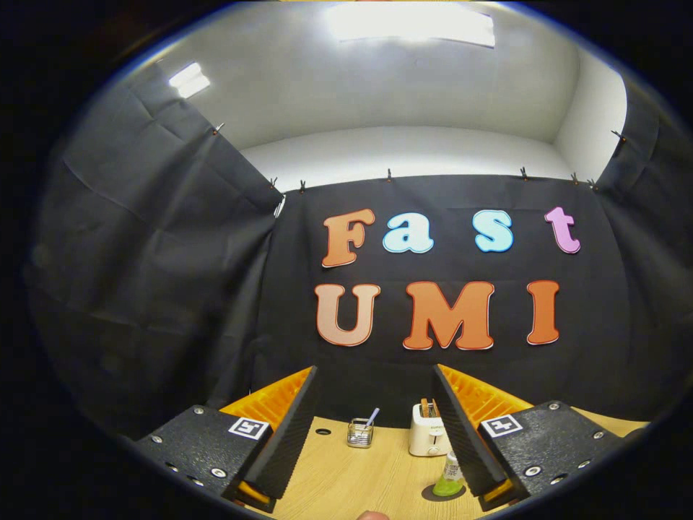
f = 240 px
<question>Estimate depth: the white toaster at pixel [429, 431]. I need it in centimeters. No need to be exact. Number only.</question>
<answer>39</answer>
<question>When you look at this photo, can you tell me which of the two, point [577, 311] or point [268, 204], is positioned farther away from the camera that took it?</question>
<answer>point [268, 204]</answer>
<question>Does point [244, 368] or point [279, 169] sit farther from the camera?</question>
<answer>point [279, 169]</answer>
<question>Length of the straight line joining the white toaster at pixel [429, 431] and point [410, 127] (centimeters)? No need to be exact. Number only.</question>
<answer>281</answer>
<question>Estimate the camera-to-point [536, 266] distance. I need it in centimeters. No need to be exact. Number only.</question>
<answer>77</answer>
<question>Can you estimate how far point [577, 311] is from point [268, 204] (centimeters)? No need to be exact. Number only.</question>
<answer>175</answer>
